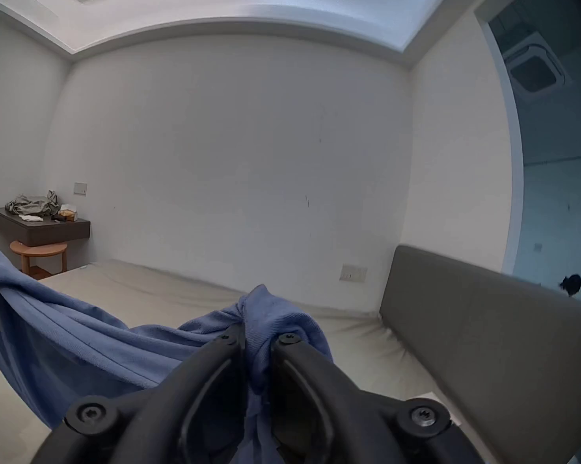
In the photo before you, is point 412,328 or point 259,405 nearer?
point 259,405

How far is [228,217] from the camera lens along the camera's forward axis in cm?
134.8

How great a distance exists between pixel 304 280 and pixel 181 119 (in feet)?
4.466

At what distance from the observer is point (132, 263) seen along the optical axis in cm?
132.5

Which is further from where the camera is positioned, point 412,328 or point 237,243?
point 237,243

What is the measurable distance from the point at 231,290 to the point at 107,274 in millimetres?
809

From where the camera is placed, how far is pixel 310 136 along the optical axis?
1.339 m

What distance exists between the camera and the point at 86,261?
51.14 inches

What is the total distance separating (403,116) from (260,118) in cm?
102.3

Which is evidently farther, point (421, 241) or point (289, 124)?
point (289, 124)

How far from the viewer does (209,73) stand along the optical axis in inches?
49.28

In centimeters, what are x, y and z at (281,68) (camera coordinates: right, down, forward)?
(-2.8, -113.3, 128.2)

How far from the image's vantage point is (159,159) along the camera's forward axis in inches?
50.65

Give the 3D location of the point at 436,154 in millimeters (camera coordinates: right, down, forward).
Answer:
(884, -450, 1117)

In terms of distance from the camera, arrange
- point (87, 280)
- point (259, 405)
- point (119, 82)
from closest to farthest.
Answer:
point (259, 405) < point (87, 280) < point (119, 82)

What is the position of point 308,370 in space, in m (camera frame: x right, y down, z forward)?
(0.008, 0.048, 0.069)

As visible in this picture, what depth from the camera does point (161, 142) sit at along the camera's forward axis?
1275mm

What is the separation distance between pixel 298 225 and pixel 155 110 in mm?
1307

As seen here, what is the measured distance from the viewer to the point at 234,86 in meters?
1.276

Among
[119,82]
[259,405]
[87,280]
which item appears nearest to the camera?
[259,405]

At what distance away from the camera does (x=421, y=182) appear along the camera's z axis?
4.146ft

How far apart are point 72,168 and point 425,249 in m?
2.678

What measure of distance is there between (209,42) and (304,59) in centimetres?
73.6
